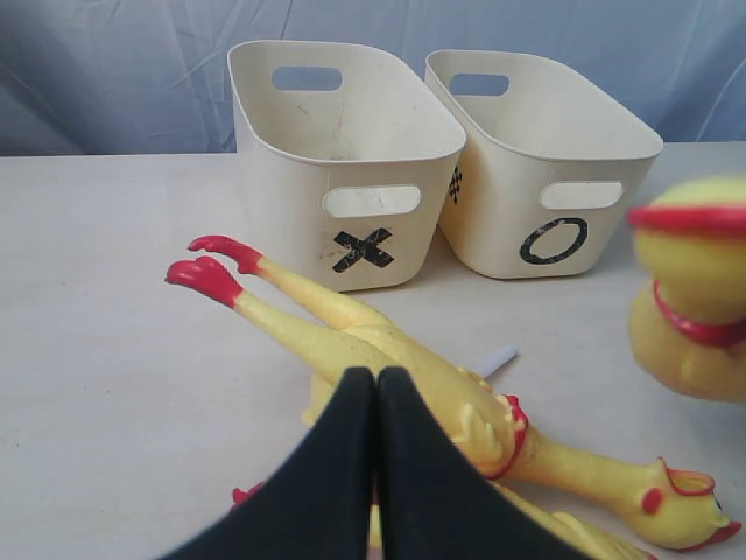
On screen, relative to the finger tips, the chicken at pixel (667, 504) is lower.
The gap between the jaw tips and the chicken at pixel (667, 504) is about 31cm.
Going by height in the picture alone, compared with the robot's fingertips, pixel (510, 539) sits lower.
